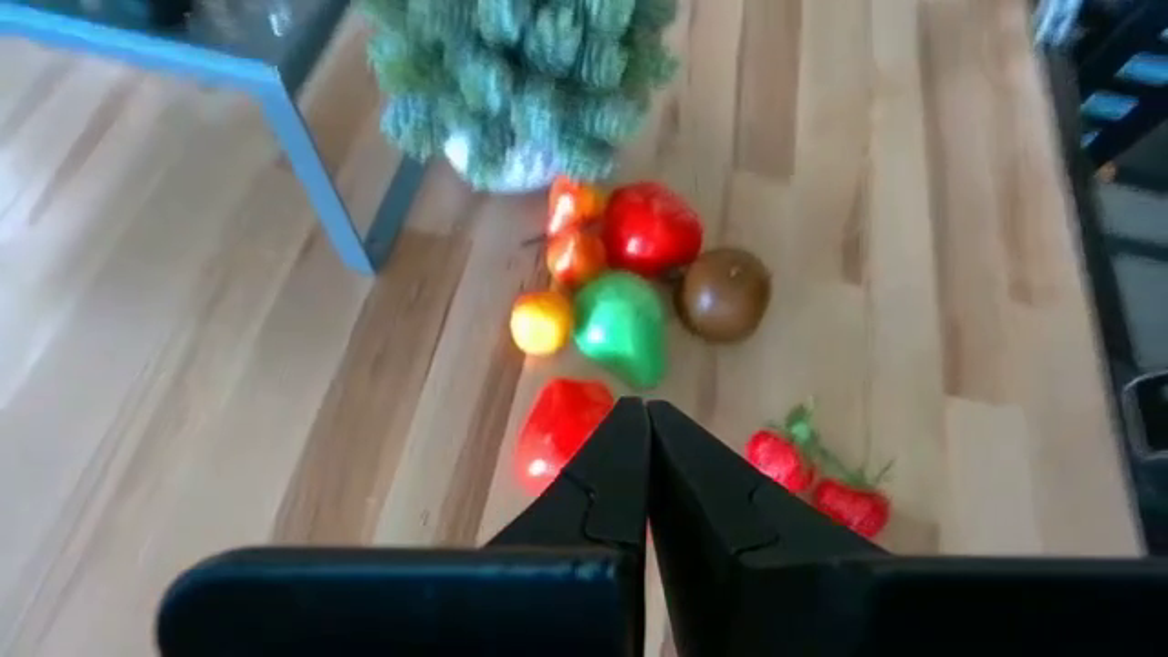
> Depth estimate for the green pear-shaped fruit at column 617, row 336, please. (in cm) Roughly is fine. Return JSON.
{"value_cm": 29}
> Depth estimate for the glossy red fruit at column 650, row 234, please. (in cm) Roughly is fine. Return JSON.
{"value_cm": 31}
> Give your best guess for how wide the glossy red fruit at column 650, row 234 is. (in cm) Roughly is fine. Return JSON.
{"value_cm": 5}
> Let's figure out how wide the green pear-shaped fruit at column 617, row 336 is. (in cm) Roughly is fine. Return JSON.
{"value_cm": 4}
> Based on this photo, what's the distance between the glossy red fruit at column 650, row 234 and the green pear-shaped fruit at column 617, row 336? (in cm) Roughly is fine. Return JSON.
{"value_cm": 6}
